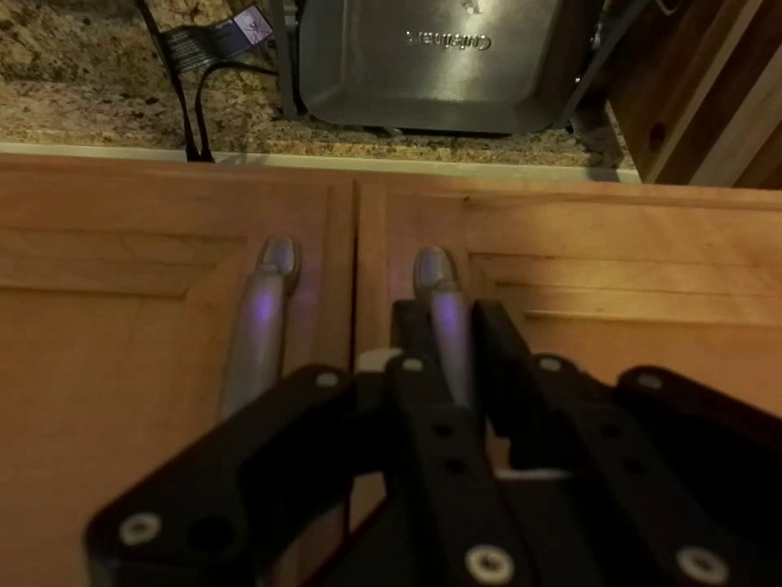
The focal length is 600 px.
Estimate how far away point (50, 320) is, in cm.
20.2
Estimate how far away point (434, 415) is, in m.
0.102
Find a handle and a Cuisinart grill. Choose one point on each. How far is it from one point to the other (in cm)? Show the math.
Handle: pixel (257, 343), depth ≈ 16.4 cm
Cuisinart grill: pixel (456, 66), depth ≈ 57.9 cm
Difference across the image ≈ 27.0 cm
Depth difference = 57.9 − 16.4 = 41.5 cm
Total distance = √(difference across the image² + depth difference²) = √(27.0² + 41.5²) = 49.5 cm
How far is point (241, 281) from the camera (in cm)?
20.6
